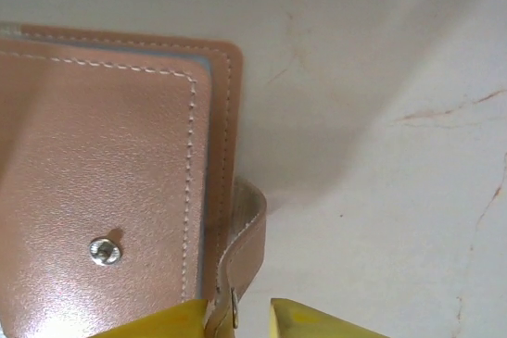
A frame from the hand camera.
Compared with the jaws, the metal snap stud is off to the left.
The planar move that aligns the end effector with the closing strap is 0.1 centimetres left and 0.6 centimetres up.
The remaining forward travel before the fingers are even with the closing strap is 1.5 centimetres.
